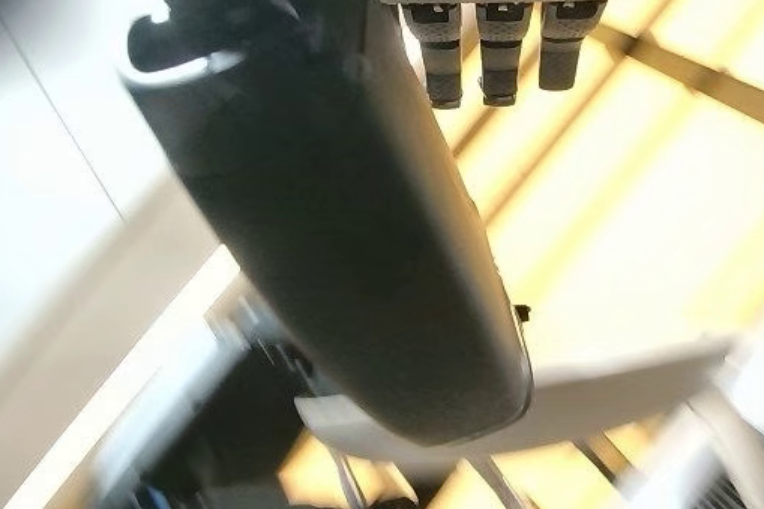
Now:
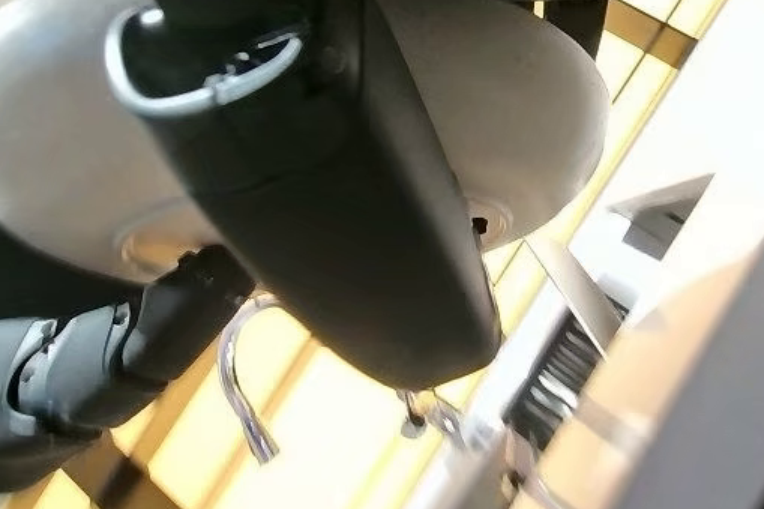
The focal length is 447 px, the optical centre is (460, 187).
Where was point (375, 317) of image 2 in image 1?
on the gripper
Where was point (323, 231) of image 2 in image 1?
on the gripper
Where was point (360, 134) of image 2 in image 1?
on the gripper
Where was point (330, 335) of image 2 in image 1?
on the gripper
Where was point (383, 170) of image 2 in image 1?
on the gripper
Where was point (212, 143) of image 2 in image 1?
on the gripper
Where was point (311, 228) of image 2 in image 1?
on the gripper
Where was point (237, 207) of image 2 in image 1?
on the gripper
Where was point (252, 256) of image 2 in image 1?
on the gripper
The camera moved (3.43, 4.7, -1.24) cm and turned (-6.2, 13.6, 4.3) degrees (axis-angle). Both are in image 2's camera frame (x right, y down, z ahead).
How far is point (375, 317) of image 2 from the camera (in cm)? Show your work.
Same point in image 1: it moves with the camera, so can't triangulate
Depth ≈ 8.9 cm
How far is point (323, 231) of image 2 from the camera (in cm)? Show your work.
Same point in image 1: it moves with the camera, so can't triangulate
Depth ≈ 7.4 cm
